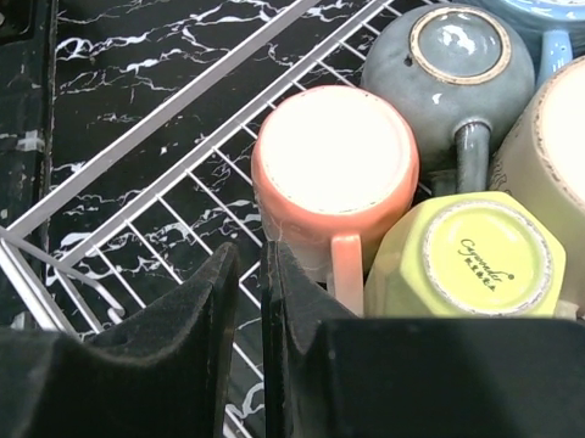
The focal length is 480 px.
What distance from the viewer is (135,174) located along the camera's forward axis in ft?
1.261

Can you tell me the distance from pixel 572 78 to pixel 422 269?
116 millimetres

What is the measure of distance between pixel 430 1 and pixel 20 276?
16.22 inches

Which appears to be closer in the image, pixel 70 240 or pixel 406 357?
pixel 406 357

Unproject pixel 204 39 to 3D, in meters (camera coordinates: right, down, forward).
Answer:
(-0.082, -0.167, 0.435)

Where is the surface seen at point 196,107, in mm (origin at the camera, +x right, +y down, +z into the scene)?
(-83, -96, 407)

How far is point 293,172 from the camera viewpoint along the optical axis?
0.742 feet

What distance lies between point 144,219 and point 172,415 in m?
0.318

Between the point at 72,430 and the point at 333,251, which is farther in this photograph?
the point at 333,251

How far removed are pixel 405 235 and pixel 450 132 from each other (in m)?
0.086

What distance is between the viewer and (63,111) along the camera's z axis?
1.353 feet

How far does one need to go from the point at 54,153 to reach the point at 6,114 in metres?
0.071

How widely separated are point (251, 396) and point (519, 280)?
0.652ft

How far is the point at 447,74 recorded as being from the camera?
0.246 m

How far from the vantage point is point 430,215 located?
7.61 inches

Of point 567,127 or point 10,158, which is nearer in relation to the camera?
point 567,127

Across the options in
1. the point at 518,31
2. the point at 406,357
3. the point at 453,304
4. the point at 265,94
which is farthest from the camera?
the point at 265,94

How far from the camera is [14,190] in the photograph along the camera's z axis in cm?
38.8

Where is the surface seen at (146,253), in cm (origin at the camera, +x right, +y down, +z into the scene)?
(-10.9, 2.6, 35.8)

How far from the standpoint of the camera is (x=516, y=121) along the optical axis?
0.844 feet

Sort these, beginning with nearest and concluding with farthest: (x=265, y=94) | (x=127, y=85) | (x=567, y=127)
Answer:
(x=567, y=127)
(x=265, y=94)
(x=127, y=85)

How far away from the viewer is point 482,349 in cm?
3.3

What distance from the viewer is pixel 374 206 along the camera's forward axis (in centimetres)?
22.0
